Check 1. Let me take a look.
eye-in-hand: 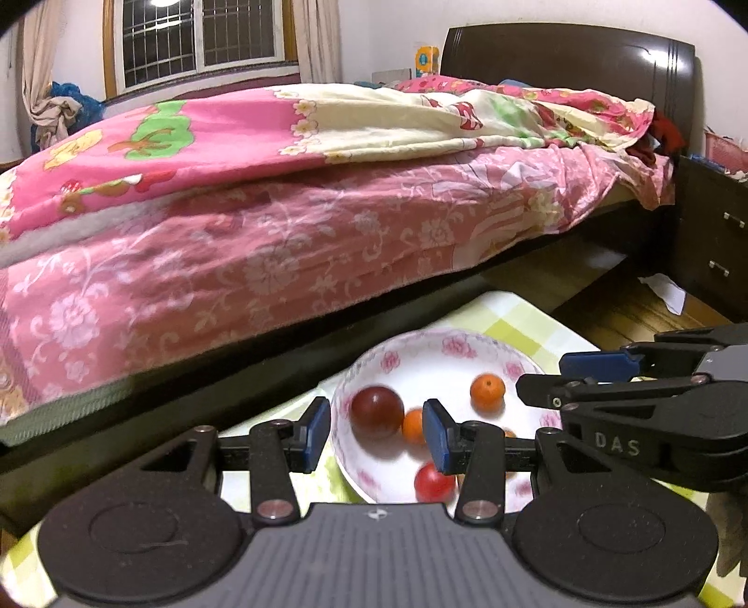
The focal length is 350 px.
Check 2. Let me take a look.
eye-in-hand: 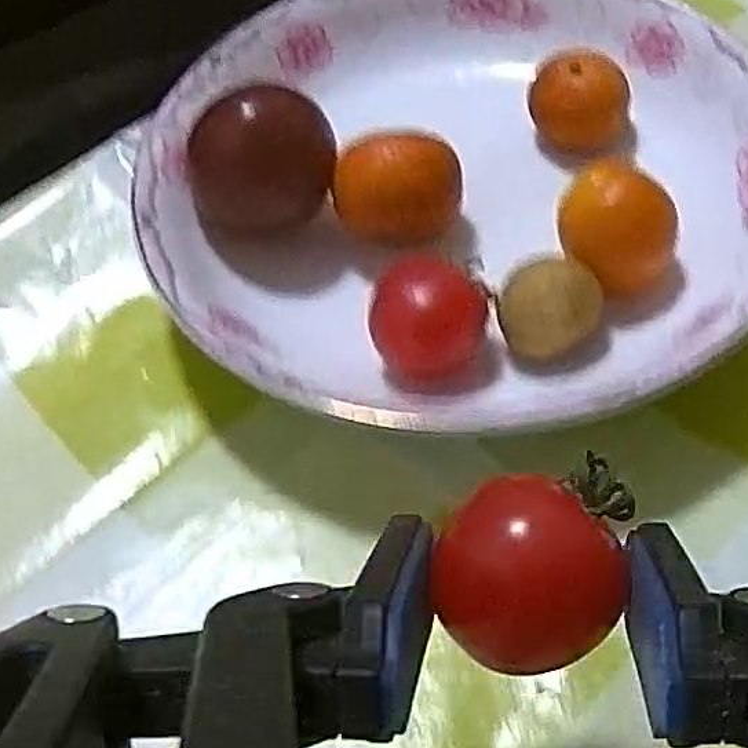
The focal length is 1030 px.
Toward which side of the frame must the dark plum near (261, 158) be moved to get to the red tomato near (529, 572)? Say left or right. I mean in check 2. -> right
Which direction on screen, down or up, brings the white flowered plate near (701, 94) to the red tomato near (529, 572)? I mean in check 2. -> down
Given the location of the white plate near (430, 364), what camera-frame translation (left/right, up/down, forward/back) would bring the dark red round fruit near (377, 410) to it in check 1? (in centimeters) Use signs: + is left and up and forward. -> -4.8, +2.6, +7.0
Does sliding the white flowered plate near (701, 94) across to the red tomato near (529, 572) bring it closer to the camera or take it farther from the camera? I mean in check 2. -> closer
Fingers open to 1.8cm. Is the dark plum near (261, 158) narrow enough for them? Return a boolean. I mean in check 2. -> false
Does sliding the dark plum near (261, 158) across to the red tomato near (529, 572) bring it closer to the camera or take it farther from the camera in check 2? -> closer
